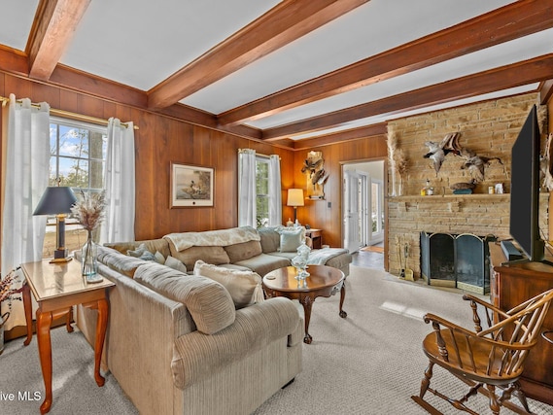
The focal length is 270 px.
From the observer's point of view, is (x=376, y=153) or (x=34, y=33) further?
(x=376, y=153)

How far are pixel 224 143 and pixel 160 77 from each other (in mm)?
1696

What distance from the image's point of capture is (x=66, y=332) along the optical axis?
2614mm

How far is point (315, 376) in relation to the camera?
2.02 m

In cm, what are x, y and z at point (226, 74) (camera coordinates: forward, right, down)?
(252, -47, -124)

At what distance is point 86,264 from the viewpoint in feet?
6.38

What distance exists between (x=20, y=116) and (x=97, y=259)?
1.58m

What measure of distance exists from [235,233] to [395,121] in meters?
3.28

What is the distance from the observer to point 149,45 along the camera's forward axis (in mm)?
2364

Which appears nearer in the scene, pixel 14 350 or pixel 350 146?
pixel 14 350

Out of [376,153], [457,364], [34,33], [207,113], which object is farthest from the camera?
[376,153]

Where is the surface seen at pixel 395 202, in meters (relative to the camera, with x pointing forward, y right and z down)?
(4.86, 2.06, -0.09)

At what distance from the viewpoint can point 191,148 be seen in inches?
161

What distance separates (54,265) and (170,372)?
1.71 metres

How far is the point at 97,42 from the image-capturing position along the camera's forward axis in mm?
2285

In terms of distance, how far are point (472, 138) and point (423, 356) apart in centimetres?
327

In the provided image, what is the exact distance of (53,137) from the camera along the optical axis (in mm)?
2808

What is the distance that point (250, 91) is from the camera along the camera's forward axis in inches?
137

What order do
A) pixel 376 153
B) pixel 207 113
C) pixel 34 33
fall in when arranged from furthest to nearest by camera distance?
1. pixel 376 153
2. pixel 207 113
3. pixel 34 33

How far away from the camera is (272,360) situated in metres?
1.74

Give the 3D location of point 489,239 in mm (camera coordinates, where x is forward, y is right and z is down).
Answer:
(3992, 2987, 451)

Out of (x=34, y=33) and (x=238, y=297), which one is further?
(x=34, y=33)

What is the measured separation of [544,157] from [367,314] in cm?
263
